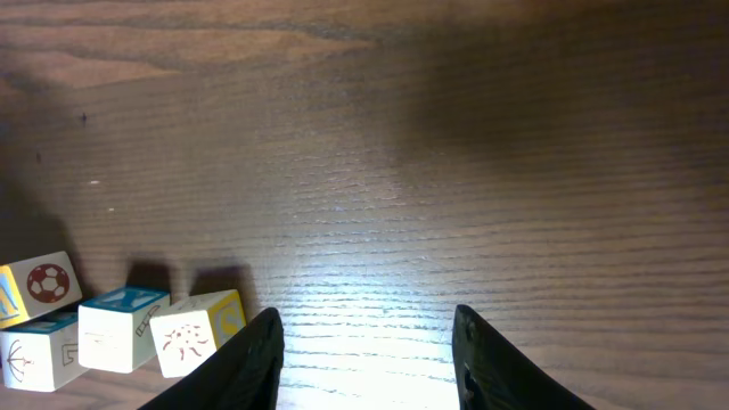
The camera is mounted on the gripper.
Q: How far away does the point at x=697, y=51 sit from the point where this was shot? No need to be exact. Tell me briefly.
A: 15 cm, roughly.
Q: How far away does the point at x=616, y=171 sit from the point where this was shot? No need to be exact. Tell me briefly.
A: 16 cm, roughly.
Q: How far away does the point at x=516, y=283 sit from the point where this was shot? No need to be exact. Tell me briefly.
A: 17 cm, roughly.
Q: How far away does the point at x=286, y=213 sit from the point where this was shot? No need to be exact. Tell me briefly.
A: 19 cm, roughly.
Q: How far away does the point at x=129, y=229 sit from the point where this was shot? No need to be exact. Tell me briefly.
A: 20 cm, roughly.
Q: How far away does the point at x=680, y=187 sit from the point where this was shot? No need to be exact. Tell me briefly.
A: 16 cm, roughly.
